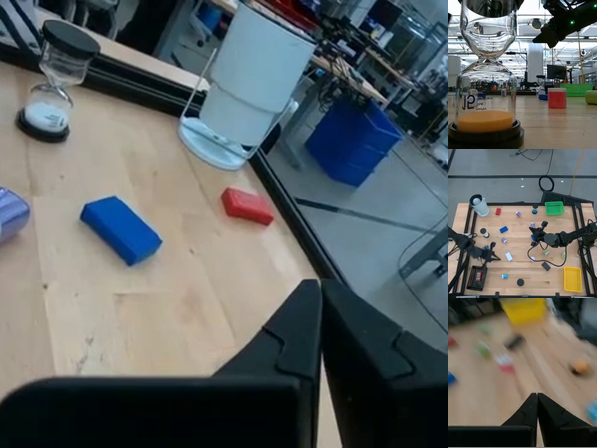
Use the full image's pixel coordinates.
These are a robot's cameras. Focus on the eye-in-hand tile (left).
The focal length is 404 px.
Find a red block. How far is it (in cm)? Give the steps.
Pixel: (248, 205)
Edge pixels: (221, 199), (272, 212)
Size in the image = √((272 - 221)² + (212 - 199)²) = 53 px
Real size ≈ 6.6 cm
Distance from the camera = focal length · real size / size in the image = 404 · 6.6 / 53 = 50.3 cm
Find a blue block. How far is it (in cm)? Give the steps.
Pixel: (122, 229)
Edge pixels: (93, 201), (149, 255)
Size in the image = √((149 - 93)² + (255 - 201)²) = 78 px
Real size ≈ 6.6 cm
Distance from the camera = focal length · real size / size in the image = 404 · 6.6 / 78 = 34.2 cm
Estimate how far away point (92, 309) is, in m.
0.285
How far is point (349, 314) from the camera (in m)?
0.081
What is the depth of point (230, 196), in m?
0.478
